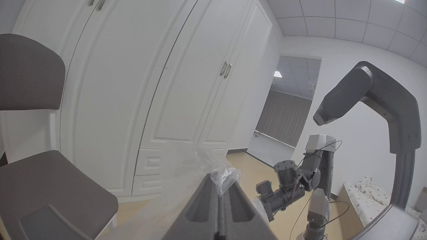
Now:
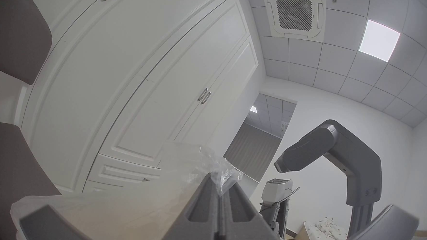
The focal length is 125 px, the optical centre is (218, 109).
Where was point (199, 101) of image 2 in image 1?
[221, 76]
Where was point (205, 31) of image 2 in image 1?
[208, 5]
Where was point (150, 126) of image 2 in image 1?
[181, 111]
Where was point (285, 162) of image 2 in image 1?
[326, 109]
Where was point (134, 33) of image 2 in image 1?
[140, 28]
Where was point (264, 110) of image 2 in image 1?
[289, 73]
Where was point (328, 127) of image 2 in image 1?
[362, 68]
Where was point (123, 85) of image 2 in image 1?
[145, 79]
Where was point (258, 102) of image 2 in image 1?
[280, 65]
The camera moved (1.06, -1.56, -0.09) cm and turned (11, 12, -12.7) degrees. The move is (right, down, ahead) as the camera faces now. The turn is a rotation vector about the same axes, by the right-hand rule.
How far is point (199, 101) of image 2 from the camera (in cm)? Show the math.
Same point in image 1: (221, 76)
Lens distortion: small
With the camera's turn undone = (221, 76) rotated by (-11, -12, 12.7) degrees = (199, 99)
Disparity in y = 99 - 101 = -2 px, too small to triangulate
Depth: about 86.3 cm
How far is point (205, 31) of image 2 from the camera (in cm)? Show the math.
Same point in image 1: (208, 5)
Lens distortion: too large to triangulate
Depth: about 69.0 cm
